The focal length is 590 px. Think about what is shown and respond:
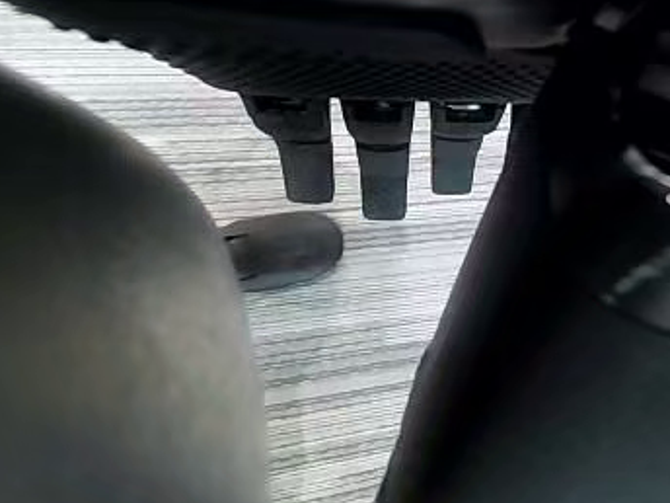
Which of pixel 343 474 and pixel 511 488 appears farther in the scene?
pixel 343 474

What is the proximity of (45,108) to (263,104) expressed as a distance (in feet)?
0.105

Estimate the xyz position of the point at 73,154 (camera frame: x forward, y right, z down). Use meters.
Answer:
(0.084, -0.033, -0.013)

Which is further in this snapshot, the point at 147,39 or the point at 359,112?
the point at 359,112

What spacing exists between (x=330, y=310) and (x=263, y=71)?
1.735 feet

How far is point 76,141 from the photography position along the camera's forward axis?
8.6 centimetres

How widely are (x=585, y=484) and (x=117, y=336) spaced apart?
0.210 feet

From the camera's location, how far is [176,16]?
0.064 m

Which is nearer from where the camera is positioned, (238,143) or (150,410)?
(150,410)

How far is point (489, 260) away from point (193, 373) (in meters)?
0.061

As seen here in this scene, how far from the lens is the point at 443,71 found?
0.237 ft

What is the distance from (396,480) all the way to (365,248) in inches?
20.09

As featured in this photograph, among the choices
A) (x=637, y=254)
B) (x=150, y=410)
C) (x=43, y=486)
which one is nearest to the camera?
(x=637, y=254)

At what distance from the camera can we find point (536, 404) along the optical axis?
0.199 ft

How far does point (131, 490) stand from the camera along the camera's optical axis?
92 mm

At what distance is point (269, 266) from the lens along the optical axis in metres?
0.564

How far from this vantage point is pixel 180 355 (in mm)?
104

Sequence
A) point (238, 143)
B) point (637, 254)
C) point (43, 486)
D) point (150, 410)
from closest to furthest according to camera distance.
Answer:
1. point (637, 254)
2. point (43, 486)
3. point (150, 410)
4. point (238, 143)

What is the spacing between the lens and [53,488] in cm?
7.2

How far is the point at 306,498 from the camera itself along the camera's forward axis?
24.31 inches

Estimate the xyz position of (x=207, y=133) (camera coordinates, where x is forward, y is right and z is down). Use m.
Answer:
(0.581, -0.116, -0.111)

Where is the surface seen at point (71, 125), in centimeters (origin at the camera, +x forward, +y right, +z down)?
(8.8, -3.5, -1.7)
